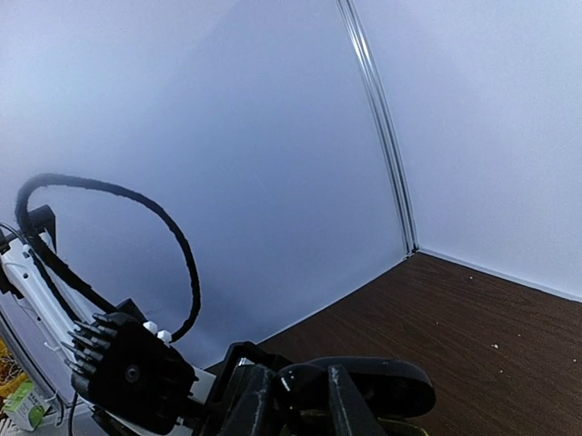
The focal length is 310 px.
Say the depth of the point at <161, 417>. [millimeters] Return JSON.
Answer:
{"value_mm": 95}
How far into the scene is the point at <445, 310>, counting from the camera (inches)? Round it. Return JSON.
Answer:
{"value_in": 21}
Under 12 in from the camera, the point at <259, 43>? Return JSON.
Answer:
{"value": false}
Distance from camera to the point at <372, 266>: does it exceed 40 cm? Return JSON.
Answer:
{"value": true}
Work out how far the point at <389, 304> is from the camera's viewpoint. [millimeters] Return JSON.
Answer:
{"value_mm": 611}
